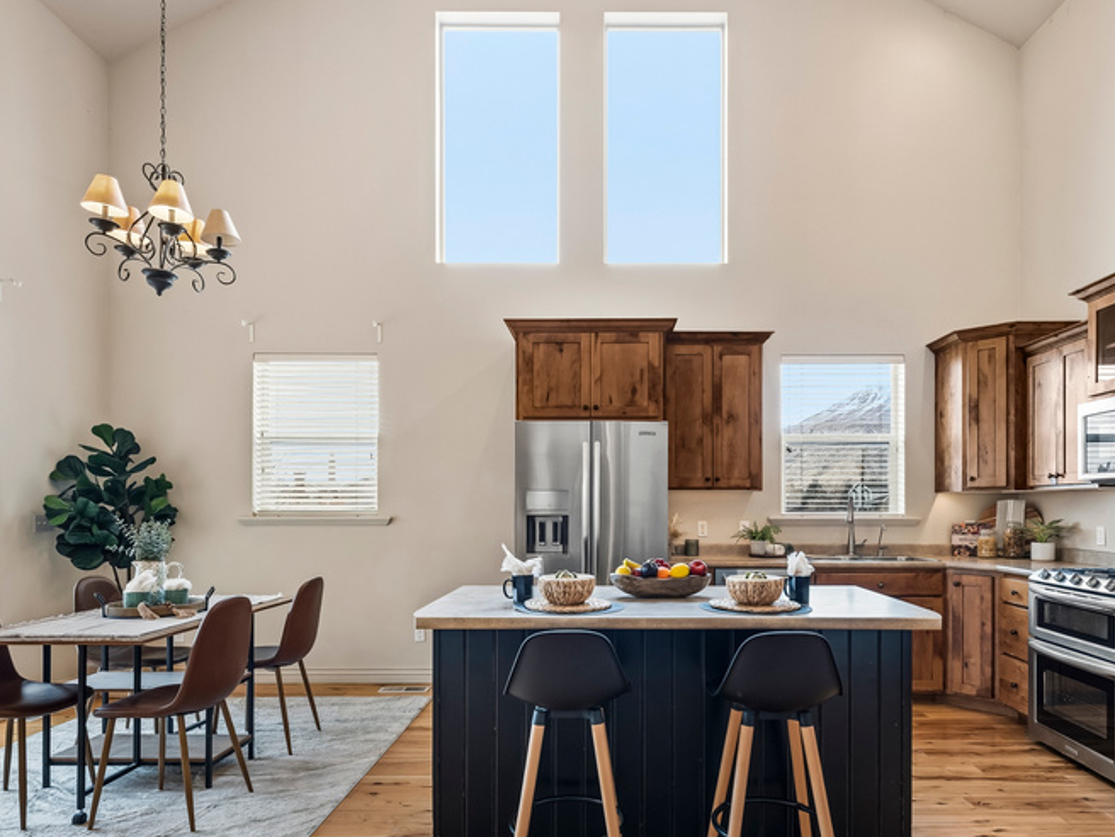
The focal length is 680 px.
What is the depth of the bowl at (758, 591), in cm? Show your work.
Endpoints: (726, 587), (784, 587)
True size: about 21.2 cm
Size in the image = 784 - 726 = 58 px
Depth = focal length * true size / size in the image = 680 * 21.2 / 58 = 248.6 cm
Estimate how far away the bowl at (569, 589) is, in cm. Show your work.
Endpoints: (536, 583), (594, 587)
True size: about 21.6 cm
Size in the image = sqrt((594 - 536)^2 + (587 - 583)^2) = 58 px
Depth = focal length * true size / size in the image = 680 * 21.6 / 58 = 253.2 cm
